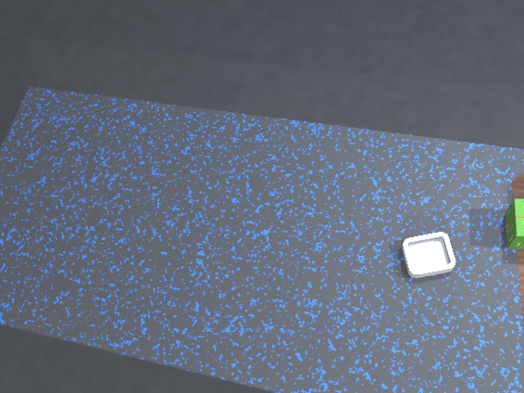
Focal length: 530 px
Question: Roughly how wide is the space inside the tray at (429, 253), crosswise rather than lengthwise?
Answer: About 51 millimetres

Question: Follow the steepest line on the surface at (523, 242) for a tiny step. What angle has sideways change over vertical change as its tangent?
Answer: About 0 deg

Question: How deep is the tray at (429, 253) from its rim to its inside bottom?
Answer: About 15 millimetres

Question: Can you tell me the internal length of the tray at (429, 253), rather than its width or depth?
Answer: About 62 millimetres

